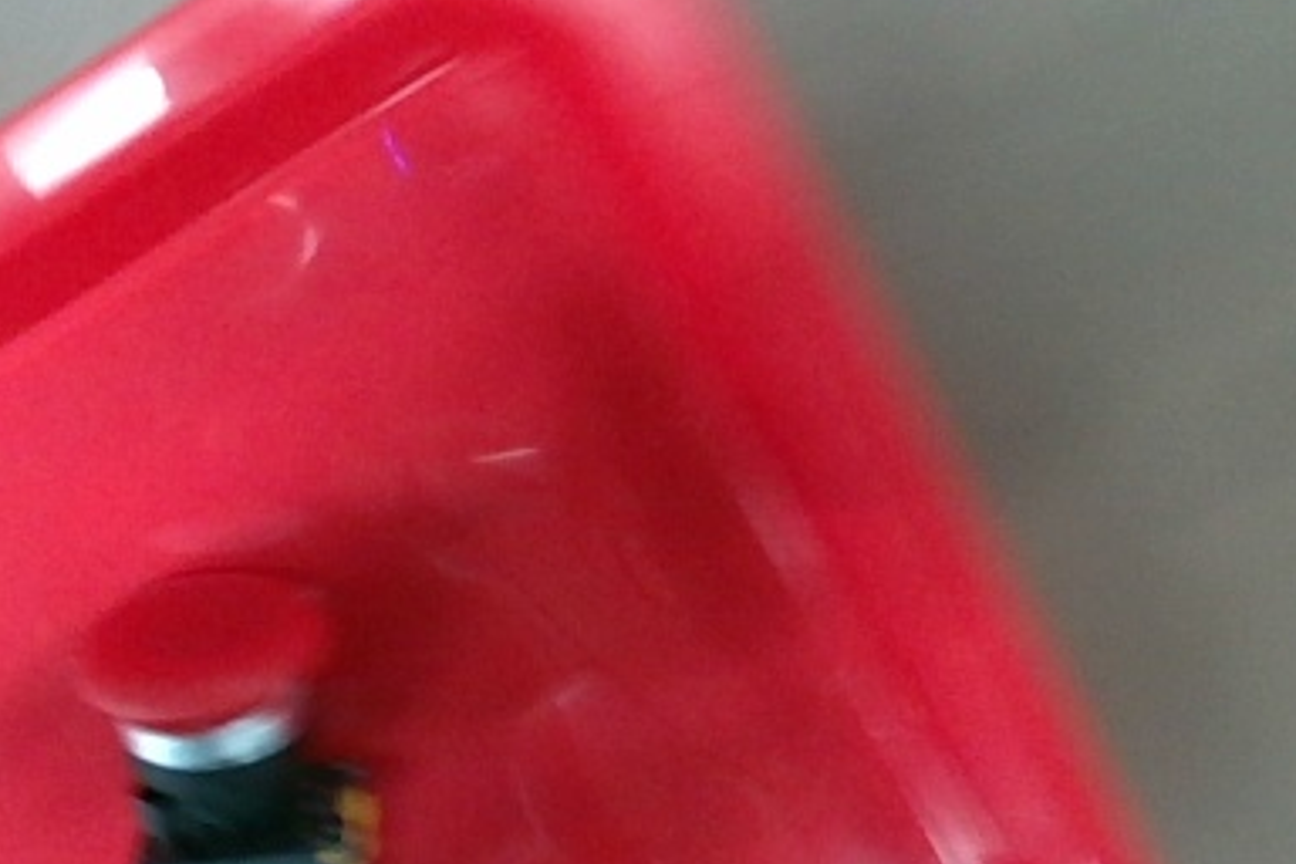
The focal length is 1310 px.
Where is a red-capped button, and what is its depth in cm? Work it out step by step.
Position in the image: (214, 646)
Edges: (86, 653), (325, 653)
Span in the image = 325 - 86 = 239 px
Actual span ≈ 4.0 cm
Depth = focal length * actual span / span in the image = 1310 * 4.0 / 239 = 21.9 cm
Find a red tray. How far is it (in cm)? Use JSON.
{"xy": [423, 281], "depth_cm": 21.0}
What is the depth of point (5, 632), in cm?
22.7
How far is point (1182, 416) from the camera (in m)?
0.227
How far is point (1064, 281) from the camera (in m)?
0.218
